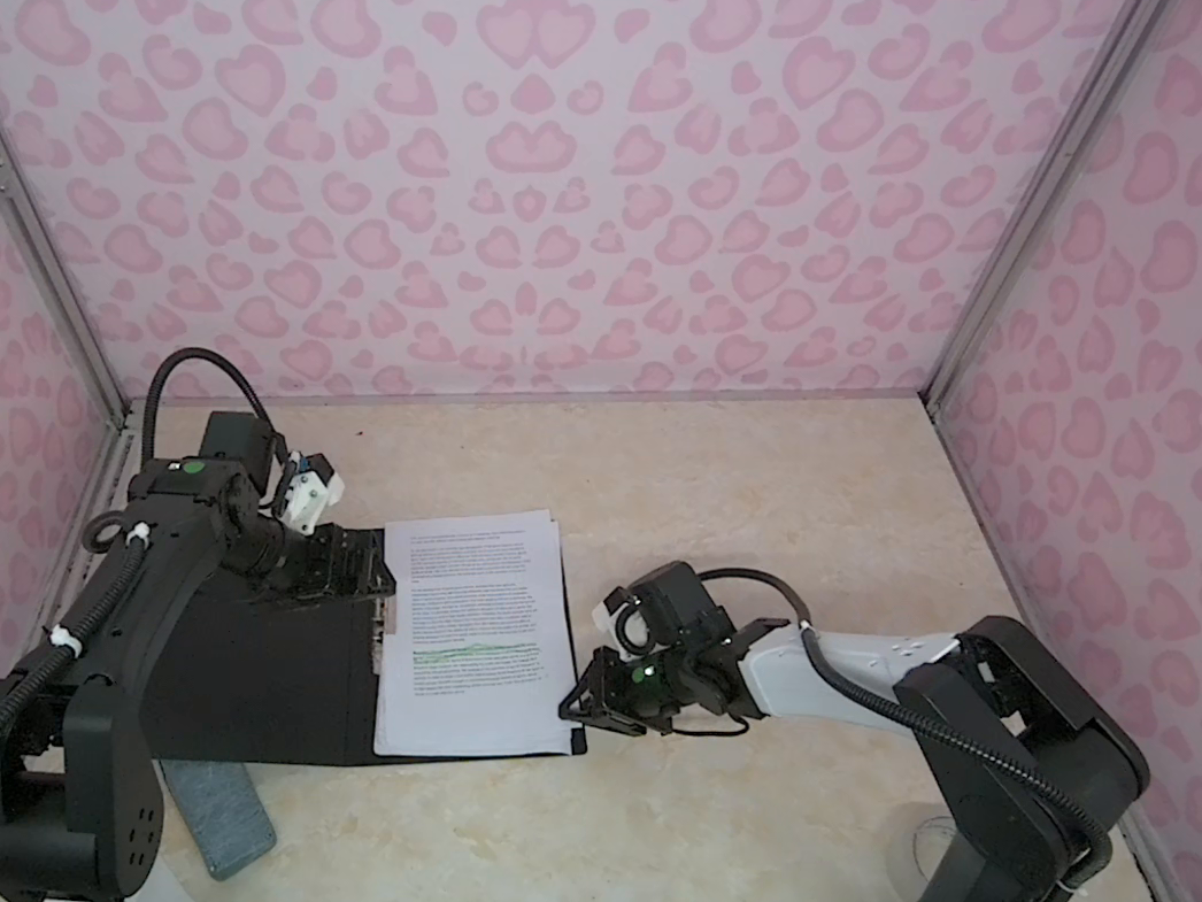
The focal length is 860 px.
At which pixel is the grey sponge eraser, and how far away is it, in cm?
(232, 831), 82.6 cm
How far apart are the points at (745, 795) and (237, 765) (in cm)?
51.8
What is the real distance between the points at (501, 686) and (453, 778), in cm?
11.3
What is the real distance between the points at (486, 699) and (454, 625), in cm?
9.9
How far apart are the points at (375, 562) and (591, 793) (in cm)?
33.0
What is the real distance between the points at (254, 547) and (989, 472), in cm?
99.5
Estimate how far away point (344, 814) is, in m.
0.87
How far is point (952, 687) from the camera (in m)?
0.50
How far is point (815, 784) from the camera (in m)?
0.89
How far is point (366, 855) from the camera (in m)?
0.84
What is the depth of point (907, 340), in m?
1.21
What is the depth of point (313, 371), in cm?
122.5
